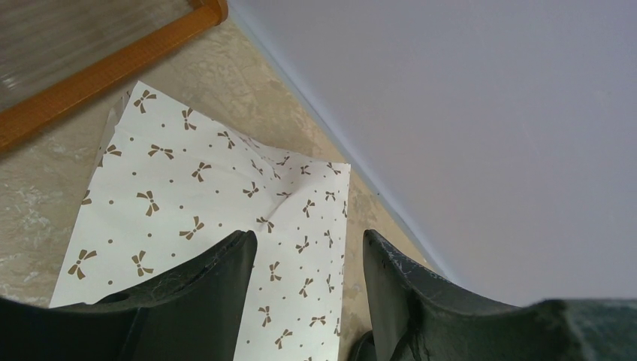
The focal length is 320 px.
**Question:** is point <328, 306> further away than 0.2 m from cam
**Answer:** Yes

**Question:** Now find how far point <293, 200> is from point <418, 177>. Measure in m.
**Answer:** About 0.26 m

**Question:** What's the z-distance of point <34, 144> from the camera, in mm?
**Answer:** About 249 mm

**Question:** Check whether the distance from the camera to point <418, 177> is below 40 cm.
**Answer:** No

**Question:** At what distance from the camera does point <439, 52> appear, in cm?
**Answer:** About 33 cm

